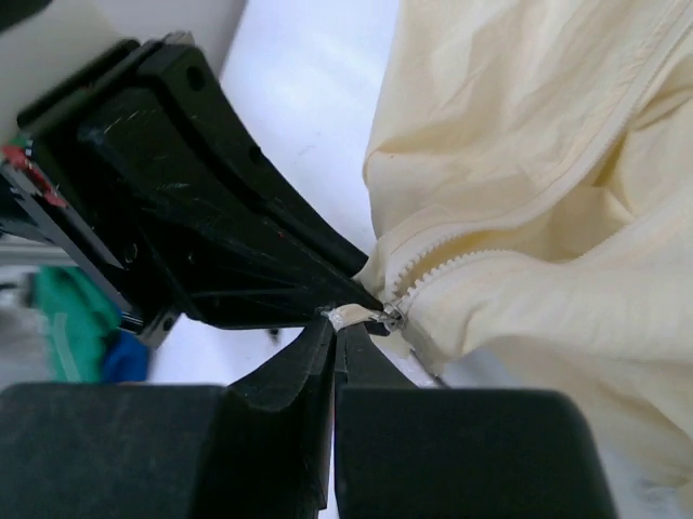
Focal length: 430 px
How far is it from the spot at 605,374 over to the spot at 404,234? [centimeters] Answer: About 18.8 centimeters, straight-line.
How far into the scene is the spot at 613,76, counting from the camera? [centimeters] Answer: Looks like 26.6 centimeters.
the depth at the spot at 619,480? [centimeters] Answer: Roughly 27.2 centimeters from the viewpoint.
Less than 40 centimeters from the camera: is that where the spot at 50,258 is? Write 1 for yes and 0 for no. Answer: 0
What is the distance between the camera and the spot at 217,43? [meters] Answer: 0.647 meters.
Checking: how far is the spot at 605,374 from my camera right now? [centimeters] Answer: Approximately 26.7 centimeters.
